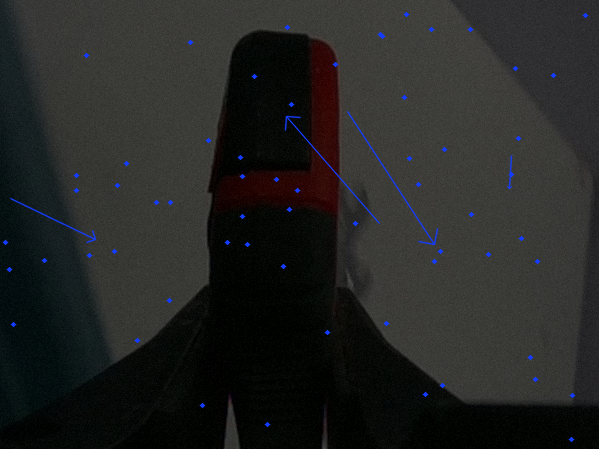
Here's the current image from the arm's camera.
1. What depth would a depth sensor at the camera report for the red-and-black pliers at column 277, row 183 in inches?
4.0
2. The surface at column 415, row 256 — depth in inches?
23.4
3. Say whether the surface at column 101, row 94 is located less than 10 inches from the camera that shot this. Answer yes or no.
No
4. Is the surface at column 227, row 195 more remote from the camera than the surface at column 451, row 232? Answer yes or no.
No
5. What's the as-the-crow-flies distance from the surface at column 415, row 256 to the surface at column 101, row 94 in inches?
12.6
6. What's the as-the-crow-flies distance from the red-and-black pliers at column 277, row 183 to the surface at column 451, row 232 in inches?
22.1
